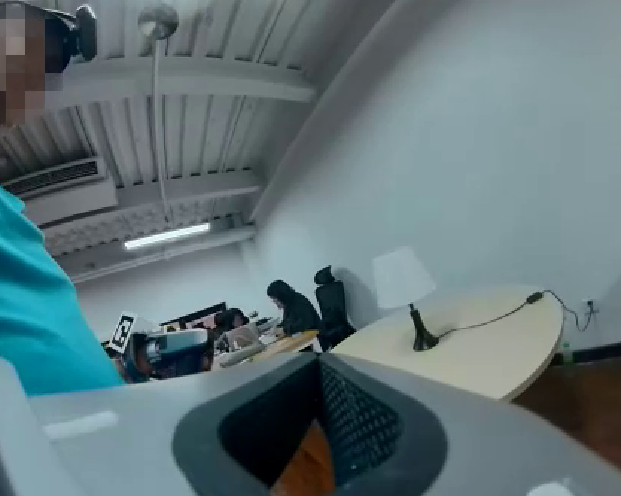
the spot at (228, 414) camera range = 2.3 in.
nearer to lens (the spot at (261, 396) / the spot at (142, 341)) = The spot at (261, 396).
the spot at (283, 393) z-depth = 3.2 in.
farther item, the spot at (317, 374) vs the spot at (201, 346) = The spot at (201, 346).
